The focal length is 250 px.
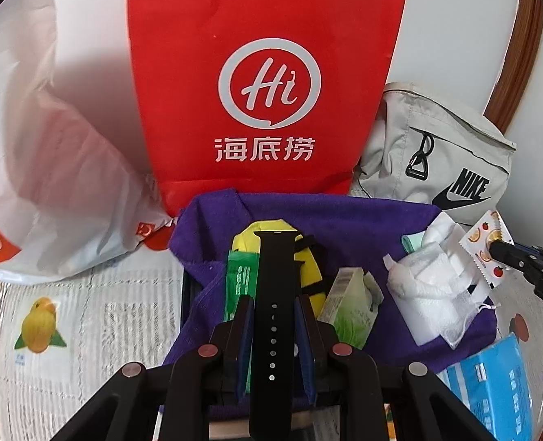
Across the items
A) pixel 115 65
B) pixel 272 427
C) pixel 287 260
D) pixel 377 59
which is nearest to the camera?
pixel 272 427

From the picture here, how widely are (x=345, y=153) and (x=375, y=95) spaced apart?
0.073 metres

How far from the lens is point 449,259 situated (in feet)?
0.793

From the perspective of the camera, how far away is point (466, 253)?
8.99 inches

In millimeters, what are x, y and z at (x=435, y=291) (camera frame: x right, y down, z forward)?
(165, 68, 204)

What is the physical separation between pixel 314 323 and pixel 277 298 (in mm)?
36

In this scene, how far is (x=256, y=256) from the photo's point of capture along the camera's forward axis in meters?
0.224

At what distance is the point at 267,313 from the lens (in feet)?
0.396

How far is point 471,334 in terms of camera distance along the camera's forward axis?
0.201 m

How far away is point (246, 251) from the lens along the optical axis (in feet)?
0.748

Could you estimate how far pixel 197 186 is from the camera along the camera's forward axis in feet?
0.847

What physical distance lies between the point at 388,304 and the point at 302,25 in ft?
0.900

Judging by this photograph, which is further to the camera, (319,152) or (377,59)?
(319,152)

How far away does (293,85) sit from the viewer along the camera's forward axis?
0.619 ft

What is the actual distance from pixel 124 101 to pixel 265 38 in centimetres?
20.3

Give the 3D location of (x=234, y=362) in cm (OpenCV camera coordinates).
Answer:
(-1.2, 4.6, 7.2)

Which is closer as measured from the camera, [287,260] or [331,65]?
[287,260]

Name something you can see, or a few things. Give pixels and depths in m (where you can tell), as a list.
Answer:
- blue tissue pack (495, 380)
- fruit-print tablecloth (73, 323): 0.178 m
- purple towel (343, 221): 0.296 m
- green tissue pack (353, 308): 0.179 m
- black watch strap (275, 282): 0.133 m
- red paper bag (261, 78): 0.181 m
